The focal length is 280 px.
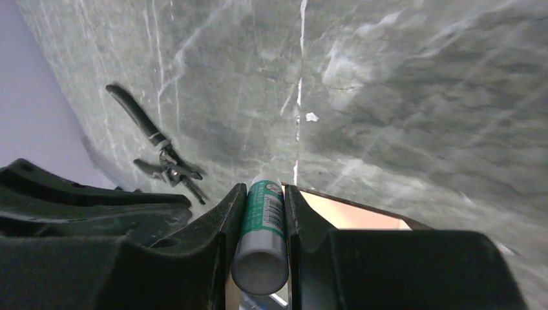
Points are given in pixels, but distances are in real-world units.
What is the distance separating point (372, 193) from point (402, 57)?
0.08m

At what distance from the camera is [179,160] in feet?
1.04

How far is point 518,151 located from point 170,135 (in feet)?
0.93

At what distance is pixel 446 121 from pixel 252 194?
0.09 meters

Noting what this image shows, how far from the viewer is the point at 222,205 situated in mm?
109

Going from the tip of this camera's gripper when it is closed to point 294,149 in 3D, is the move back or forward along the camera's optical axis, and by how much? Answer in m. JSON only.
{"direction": "forward", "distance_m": 0.036}

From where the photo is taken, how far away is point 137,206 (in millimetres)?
204

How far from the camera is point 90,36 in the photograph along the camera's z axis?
0.994 ft

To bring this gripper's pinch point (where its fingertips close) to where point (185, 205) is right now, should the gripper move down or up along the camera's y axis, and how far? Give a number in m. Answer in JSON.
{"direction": "down", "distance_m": 0.022}

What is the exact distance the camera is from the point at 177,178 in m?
0.32

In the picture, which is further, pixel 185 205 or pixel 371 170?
pixel 185 205

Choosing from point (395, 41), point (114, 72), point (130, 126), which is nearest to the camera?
point (395, 41)

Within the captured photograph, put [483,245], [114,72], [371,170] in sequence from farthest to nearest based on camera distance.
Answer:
[114,72]
[371,170]
[483,245]

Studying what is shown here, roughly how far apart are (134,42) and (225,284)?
241mm

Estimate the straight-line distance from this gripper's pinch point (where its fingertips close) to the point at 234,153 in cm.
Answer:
9.2

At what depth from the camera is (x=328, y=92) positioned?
0.15 meters

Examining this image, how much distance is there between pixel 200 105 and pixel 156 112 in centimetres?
8.7

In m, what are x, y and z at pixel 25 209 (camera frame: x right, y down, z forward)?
(-0.148, 0.033, 0.162)

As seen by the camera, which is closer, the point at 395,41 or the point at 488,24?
the point at 488,24

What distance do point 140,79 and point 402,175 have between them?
0.842 ft

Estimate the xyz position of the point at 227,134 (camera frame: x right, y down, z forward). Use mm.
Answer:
(-41, -16, 226)

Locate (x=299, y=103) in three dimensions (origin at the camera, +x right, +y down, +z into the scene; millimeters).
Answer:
(12, -29, 163)

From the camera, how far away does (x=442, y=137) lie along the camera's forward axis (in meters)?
0.12

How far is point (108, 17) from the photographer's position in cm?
25.6

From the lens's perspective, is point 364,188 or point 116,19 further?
point 116,19

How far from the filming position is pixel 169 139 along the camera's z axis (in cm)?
30.5

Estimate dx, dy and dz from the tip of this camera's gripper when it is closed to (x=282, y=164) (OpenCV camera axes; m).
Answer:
(0.008, -0.011, 0.053)
